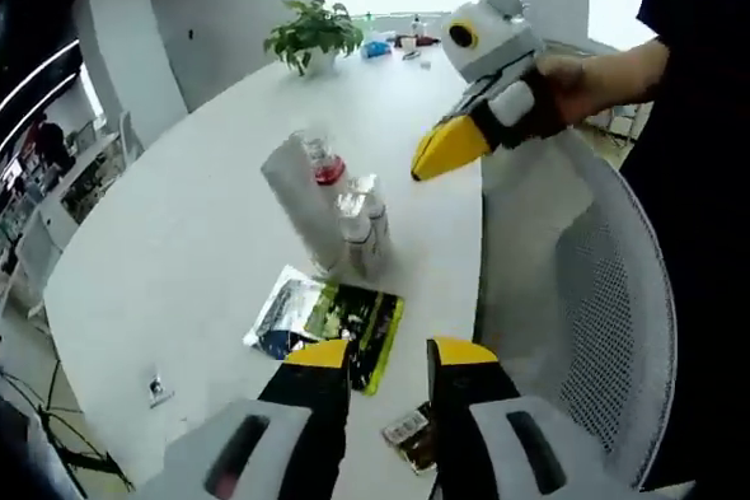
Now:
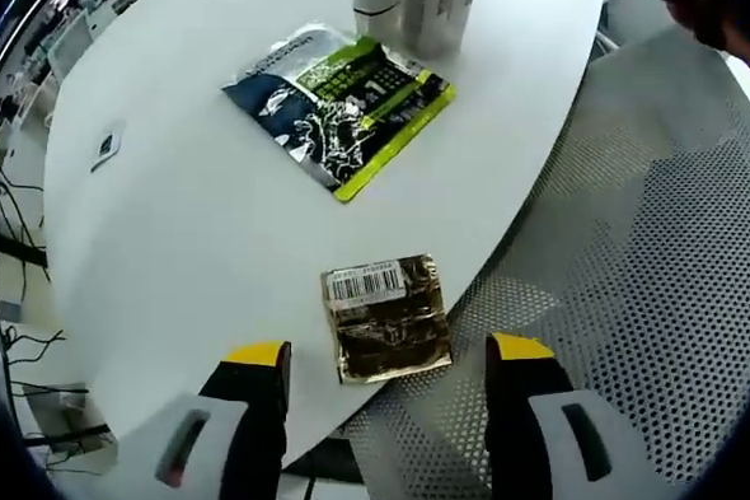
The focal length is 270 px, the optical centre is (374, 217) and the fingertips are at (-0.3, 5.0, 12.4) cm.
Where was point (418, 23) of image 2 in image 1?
[362, 265]
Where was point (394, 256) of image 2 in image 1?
[413, 407]
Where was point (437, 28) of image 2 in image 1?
[375, 259]
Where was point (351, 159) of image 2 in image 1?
[365, 368]
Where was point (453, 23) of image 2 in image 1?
[382, 249]
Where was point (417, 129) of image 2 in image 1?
[392, 335]
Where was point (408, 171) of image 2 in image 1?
[399, 362]
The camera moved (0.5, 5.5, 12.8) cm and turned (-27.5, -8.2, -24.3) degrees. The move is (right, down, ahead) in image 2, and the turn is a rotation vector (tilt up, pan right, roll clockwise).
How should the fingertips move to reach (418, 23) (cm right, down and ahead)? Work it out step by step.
Same point in image 1: (362, 265)
Lens distortion: too large to triangulate
Estimated depth ≈ 15.7 cm
Right of the camera ≈ 3.2 cm
Down from the camera ≈ -14.1 cm
From the fingertips = (right, down, depth) − fingertips = (3.2, -14.1, 15.7) − (-0.3, 5.0, 12.4) = (3.5, -19.1, 3.3) cm
Between the fingers? no
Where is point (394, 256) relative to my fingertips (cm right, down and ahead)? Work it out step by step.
Same point in image 1: (413, 407)
Lens distortion: too large to triangulate
Estimated depth ≈ 14.7 cm
Right of the camera = (x − centre x) × depth / focal length = (394 − 374) × 14.7 / 270 = 1.1 cm
Down from the camera = (y − centre y) × depth / focal length = (256 − 217) × 14.7 / 270 = 2.1 cm
From the fingertips = (right, down, depth) − fingertips = (1.1, 2.1, 14.7) − (-0.3, 5.0, 12.4) = (1.4, -2.9, 2.3) cm
Between the fingers? no
